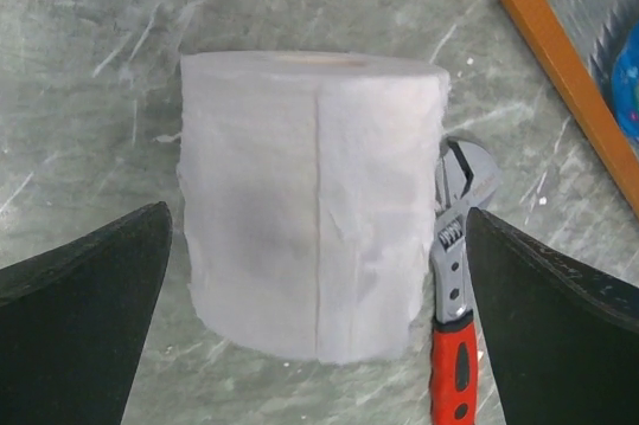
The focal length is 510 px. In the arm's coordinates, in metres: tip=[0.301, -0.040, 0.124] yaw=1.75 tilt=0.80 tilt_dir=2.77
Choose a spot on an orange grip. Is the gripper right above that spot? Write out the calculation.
Orange grip: pixel (455, 346)
Where the gripper would land: (291, 199)
Error right in the image ~ 0.152 m
Error up in the image ~ -0.150 m
Image right, in the arm's axes = (cos(yaw), sin(yaw)) = (cos(1.75), sin(1.75)) = (-0.178, 0.984)
Image up, in the arm's axes = (-sin(yaw), cos(yaw)) = (-0.984, -0.178)
Move = error right * image right + error up * image up = 0.152 * (-0.178, 0.984) + (-0.150) * (-0.984, -0.178) = (0.121, 0.176) m
New position = tip + move = (0.301, -0.040) + (0.121, 0.176) = (0.422, 0.136) m
Distance to move = sqrt(0.121**2 + 0.176**2) = 0.214 m
Lined up (within 0.02 m)? 0.214 >= 0.02, so no
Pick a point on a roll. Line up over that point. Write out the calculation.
Roll: pixel (312, 129)
Where the gripper would land: (291, 199)
Error right in the image ~ 0.006 m
Error up in the image ~ 0.022 m
Image right, in the arm's axes = (cos(yaw), sin(yaw)) = (cos(1.75), sin(1.75)) = (-0.178, 0.984)
Image up, in the arm's axes = (-sin(yaw), cos(yaw)) = (-0.984, -0.178)
Move = error right * image right + error up * image up = 0.006 * (-0.178, 0.984) + 0.022 * (-0.984, -0.178) = (-0.023, 0.002) m
New position = tip + move = (0.301, -0.040) + (-0.023, 0.002) = (0.278, -0.038) m
Distance to move = sqrt((-0.023)**2 + 0.002**2) = 0.023 m
Lined up before moving (within 0.02 m)? 0.023 >= 0.02, so no
